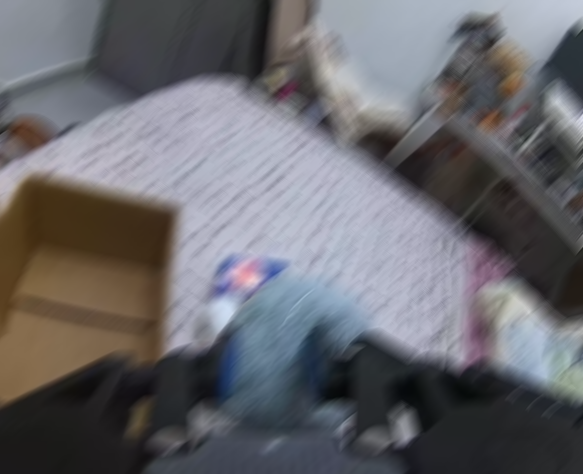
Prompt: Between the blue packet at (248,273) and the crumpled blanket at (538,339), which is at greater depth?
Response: The crumpled blanket.

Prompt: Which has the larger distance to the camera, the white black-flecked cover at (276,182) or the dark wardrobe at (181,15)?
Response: The dark wardrobe.

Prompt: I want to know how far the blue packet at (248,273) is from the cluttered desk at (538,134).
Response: 93.1 centimeters.

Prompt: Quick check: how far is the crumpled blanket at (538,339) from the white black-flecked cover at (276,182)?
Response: 50.3 centimeters.

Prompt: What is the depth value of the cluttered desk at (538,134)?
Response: 80.2 centimeters.

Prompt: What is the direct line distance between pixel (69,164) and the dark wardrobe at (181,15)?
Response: 111.5 centimeters.

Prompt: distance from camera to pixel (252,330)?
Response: 14.0 centimeters.

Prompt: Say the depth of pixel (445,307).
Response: 51.3 centimeters.

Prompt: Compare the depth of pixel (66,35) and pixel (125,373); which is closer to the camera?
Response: Pixel (125,373).

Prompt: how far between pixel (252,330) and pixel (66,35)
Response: 161.3 centimeters.

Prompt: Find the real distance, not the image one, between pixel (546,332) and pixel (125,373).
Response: 64.7 centimeters.

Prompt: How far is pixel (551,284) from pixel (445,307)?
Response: 97.9 centimeters.

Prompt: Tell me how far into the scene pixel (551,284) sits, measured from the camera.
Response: 110.6 centimeters.

